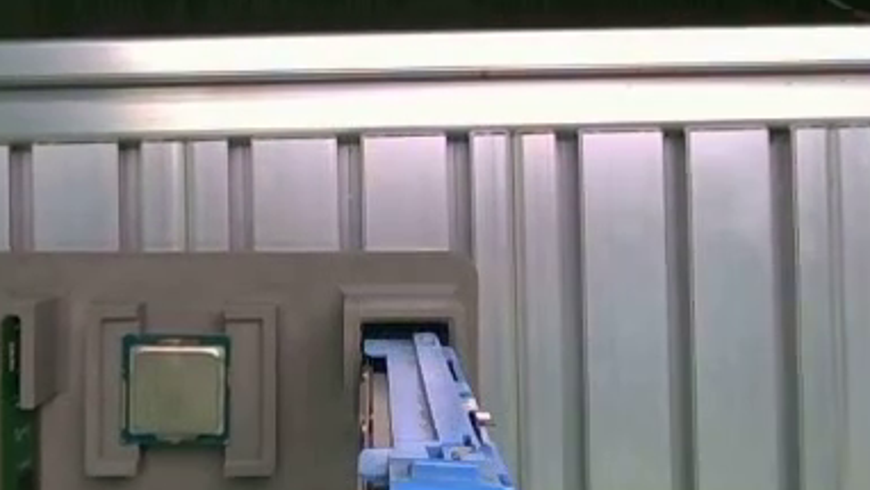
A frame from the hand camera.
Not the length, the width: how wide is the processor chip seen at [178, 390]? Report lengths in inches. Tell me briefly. About 1.4 inches.
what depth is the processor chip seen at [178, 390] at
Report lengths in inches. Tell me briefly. Estimated at 12.0 inches.
